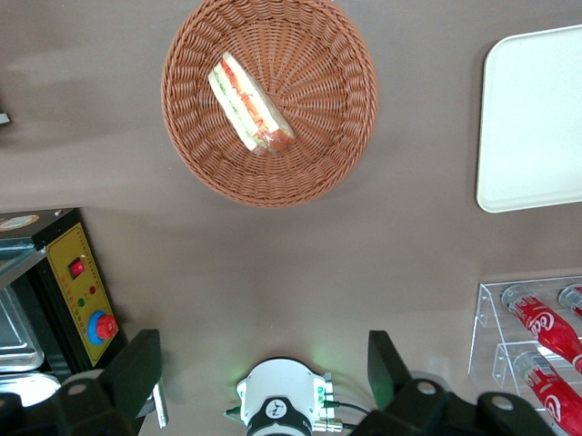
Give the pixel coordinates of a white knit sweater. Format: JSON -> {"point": null}
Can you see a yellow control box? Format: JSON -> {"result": true}
